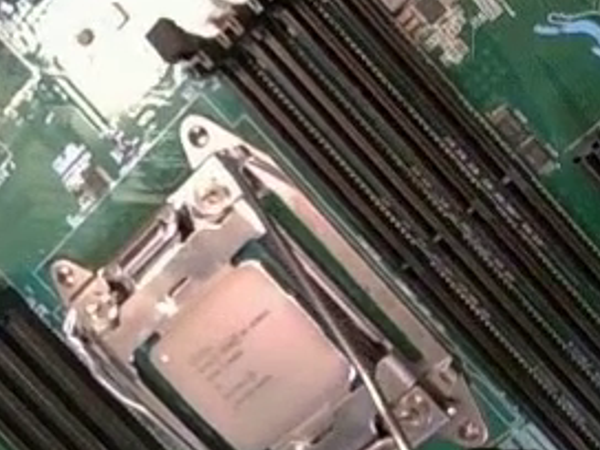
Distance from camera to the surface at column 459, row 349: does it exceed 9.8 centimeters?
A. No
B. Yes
B. Yes
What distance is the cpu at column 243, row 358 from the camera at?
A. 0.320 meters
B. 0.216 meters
B. 0.216 meters
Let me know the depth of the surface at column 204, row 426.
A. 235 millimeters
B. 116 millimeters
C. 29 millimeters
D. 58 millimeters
A. 235 millimeters
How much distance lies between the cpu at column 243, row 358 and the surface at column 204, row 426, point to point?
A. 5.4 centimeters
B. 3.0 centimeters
B. 3.0 centimeters
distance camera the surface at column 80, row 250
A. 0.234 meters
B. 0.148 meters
A. 0.234 meters
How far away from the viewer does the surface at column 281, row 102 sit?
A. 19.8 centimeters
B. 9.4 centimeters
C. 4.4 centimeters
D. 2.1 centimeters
A. 19.8 centimeters
